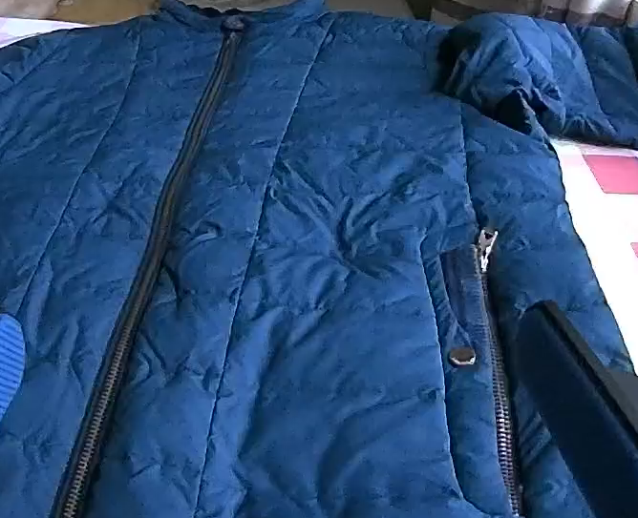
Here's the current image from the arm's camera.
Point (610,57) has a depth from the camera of 53 cm.
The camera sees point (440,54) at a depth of 55 cm.
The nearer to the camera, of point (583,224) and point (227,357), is point (227,357).
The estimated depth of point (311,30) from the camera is 57 cm.
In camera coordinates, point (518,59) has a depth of 46 cm.
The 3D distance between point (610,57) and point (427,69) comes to 20 cm.
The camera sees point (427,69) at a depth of 53 cm.
